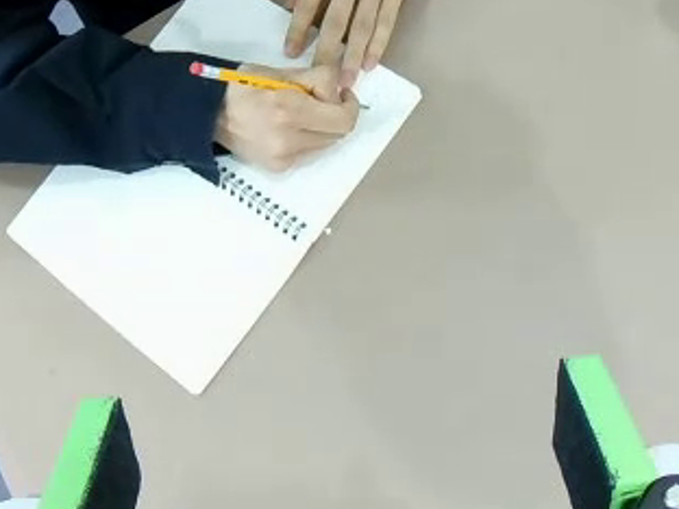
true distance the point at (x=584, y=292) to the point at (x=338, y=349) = 0.178 m.
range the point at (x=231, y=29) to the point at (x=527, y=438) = 0.385 m.
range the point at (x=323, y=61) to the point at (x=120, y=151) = 0.164 m.
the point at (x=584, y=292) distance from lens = 0.542 m.
